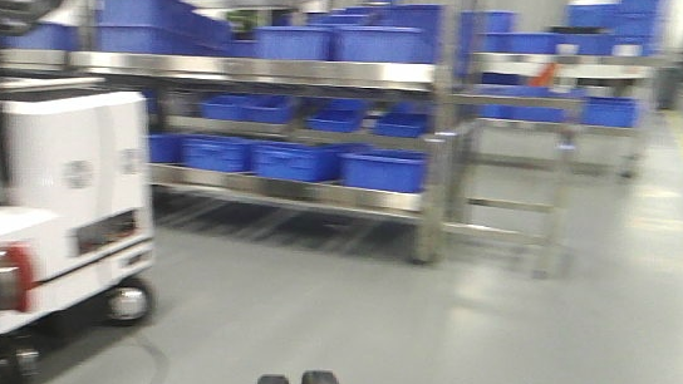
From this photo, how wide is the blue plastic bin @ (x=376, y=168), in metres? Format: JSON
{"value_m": 0.177}
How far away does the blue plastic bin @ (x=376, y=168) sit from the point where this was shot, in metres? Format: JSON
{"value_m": 2.797}
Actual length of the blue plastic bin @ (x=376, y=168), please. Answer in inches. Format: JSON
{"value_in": 14.4}
